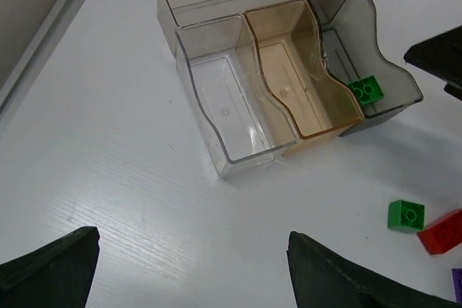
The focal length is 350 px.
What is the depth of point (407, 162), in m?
0.439
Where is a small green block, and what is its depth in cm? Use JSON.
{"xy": [406, 217], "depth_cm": 40.0}
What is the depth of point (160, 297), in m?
0.366
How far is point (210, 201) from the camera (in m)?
0.395
